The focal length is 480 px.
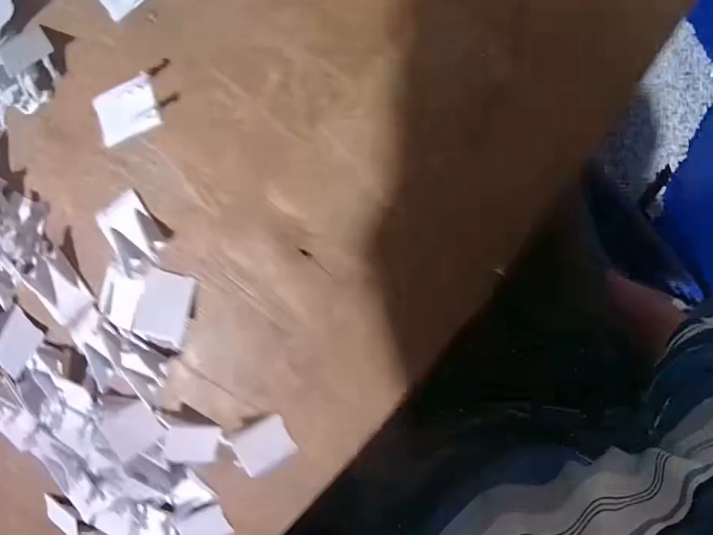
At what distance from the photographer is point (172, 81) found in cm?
18.2

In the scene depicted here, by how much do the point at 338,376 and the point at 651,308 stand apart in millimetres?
435

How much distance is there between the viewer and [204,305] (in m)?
0.21

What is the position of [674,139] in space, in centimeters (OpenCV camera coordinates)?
(66.3, -26.9, 81.3)

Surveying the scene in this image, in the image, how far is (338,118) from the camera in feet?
0.65

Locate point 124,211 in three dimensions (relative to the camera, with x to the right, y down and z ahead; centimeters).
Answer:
(-10.2, -2.3, 19.0)

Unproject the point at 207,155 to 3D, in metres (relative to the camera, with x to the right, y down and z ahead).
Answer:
(-0.065, -0.047, 0.194)

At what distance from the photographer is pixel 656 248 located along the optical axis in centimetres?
75.9

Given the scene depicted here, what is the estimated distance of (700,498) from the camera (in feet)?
0.61

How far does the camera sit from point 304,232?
20.8cm

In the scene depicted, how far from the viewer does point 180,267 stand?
0.20 meters

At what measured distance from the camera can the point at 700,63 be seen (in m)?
0.78

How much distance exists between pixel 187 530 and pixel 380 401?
139mm

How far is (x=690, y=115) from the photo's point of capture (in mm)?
810
